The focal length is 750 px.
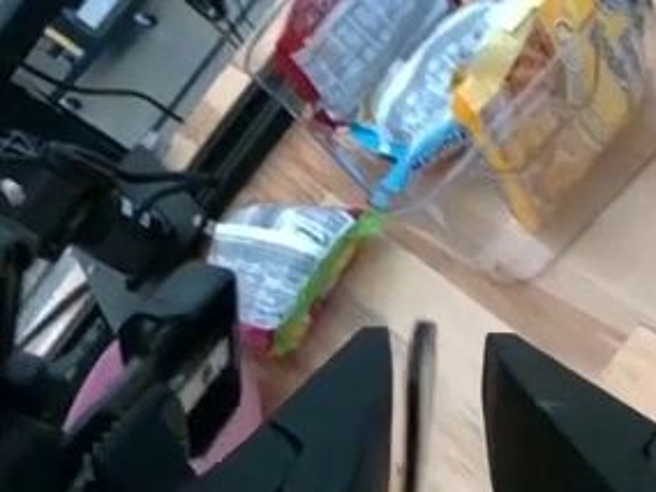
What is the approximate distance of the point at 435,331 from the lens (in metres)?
0.430

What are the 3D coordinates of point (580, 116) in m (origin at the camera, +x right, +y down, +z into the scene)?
(0.119, -0.061, 0.344)

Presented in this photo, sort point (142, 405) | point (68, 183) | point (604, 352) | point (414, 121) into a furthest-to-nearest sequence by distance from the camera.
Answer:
point (68, 183) → point (414, 121) → point (604, 352) → point (142, 405)

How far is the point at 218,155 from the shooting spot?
26.43 inches

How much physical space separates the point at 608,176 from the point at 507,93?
9.2 centimetres

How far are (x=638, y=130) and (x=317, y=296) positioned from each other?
0.218 metres

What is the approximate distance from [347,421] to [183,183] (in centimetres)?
59.5

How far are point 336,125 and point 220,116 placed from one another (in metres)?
0.252

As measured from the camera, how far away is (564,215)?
15.14 inches

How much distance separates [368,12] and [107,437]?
0.372 meters

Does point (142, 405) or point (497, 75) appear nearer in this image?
point (142, 405)

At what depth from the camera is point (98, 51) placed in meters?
3.623

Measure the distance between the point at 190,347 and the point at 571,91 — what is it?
0.213m

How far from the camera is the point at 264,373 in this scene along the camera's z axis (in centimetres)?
51.3

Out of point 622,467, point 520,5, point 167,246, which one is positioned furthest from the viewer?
point 167,246

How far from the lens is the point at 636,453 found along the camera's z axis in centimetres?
6.6

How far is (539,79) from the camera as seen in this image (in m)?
0.320

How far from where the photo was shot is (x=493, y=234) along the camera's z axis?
0.412 m

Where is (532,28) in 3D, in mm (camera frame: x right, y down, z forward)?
(87, -92, 312)

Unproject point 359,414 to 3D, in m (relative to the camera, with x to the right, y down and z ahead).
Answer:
(0.003, 0.017, 0.076)

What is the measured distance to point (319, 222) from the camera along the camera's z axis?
0.488 metres

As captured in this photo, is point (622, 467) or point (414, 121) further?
point (414, 121)
